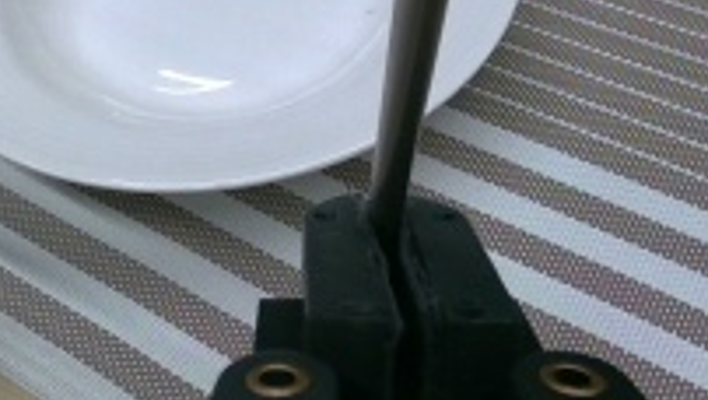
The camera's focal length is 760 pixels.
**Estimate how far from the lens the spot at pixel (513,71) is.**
10.7 inches

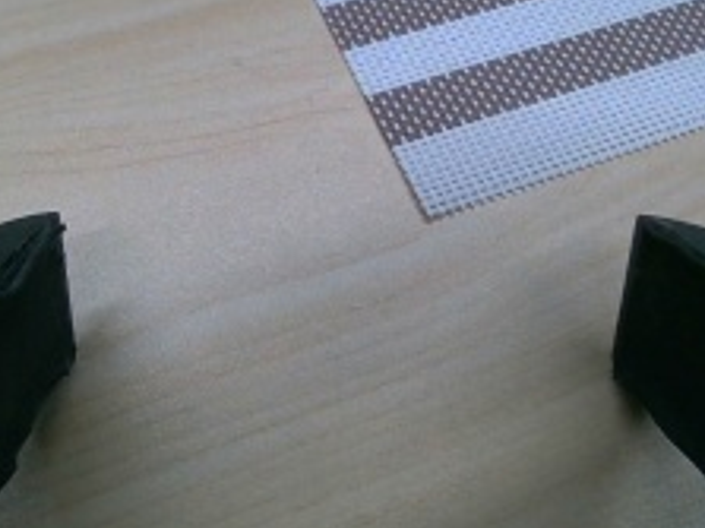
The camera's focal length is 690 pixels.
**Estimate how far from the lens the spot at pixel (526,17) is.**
5.2 inches

